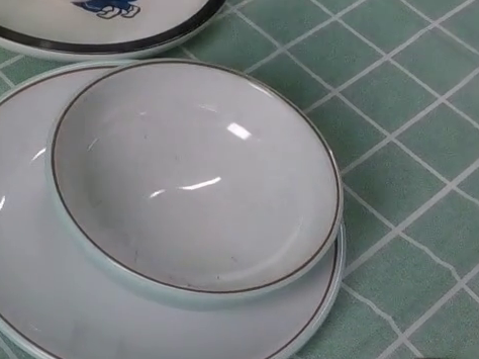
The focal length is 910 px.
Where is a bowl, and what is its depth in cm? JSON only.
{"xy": [196, 182], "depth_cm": 44.2}
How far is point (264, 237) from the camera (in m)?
0.426
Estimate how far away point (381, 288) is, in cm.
43.1
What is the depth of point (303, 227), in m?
0.412
